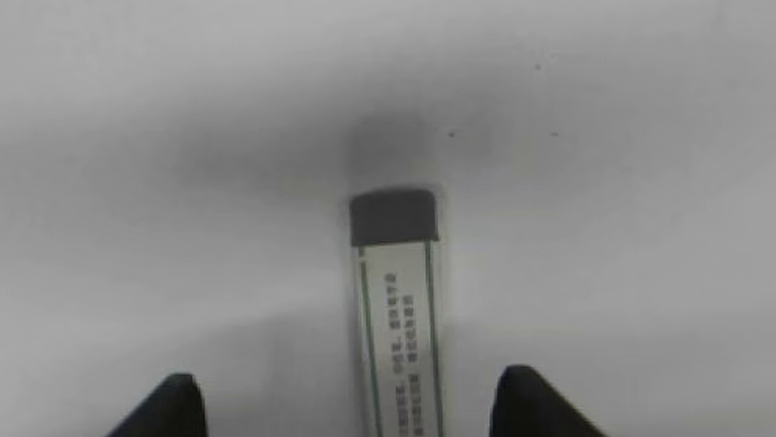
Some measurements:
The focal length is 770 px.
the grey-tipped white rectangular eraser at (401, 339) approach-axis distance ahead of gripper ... 3 centimetres.
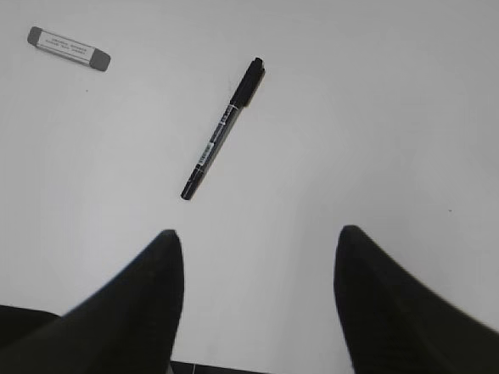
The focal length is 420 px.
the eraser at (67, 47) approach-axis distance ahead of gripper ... 27 centimetres.
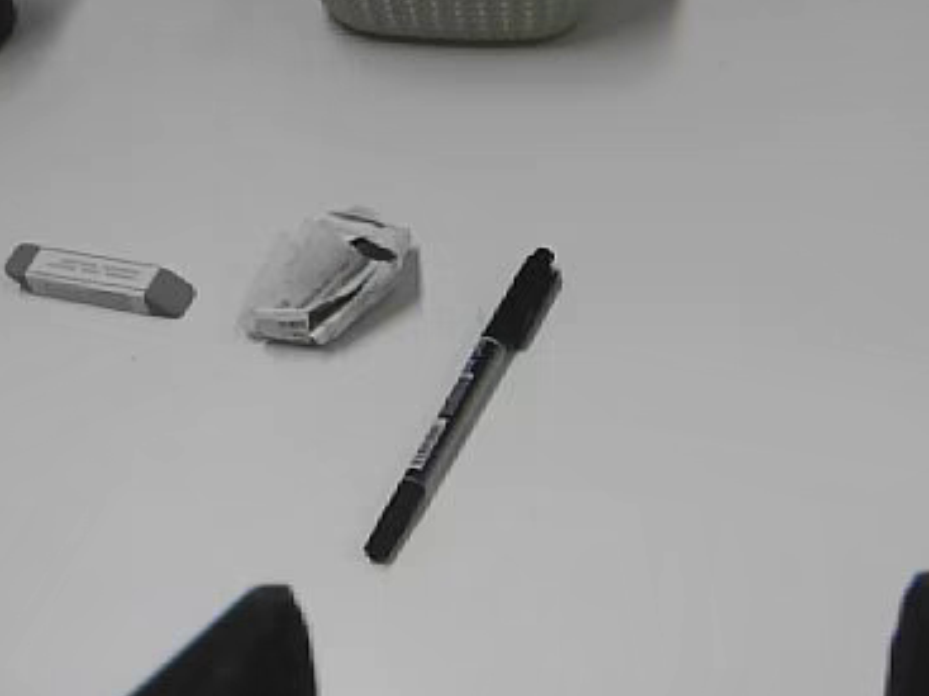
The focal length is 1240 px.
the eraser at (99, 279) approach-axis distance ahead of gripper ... 33 centimetres.
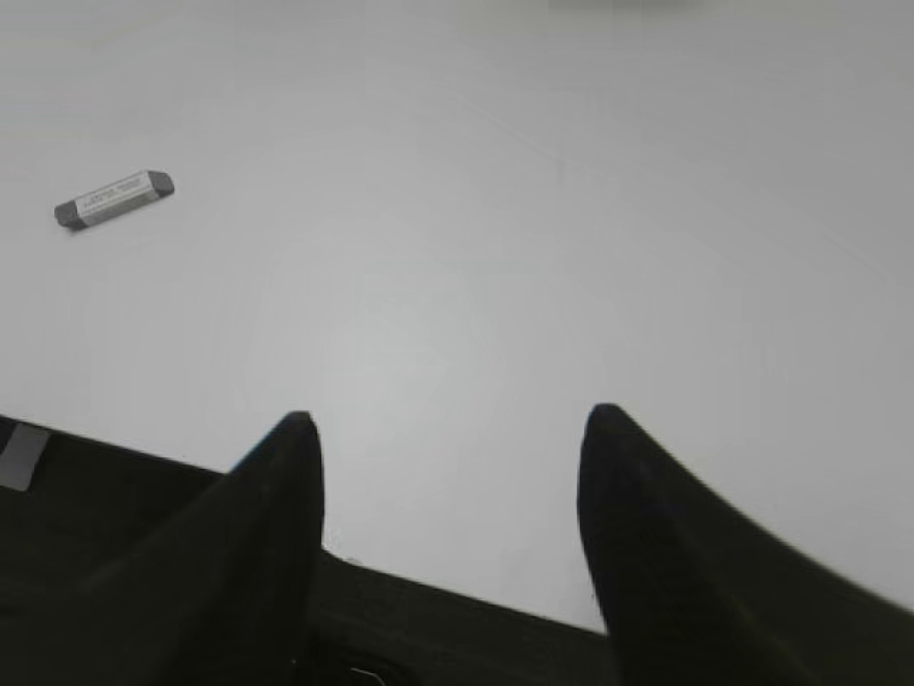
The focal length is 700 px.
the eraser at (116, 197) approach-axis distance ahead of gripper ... 31 centimetres.
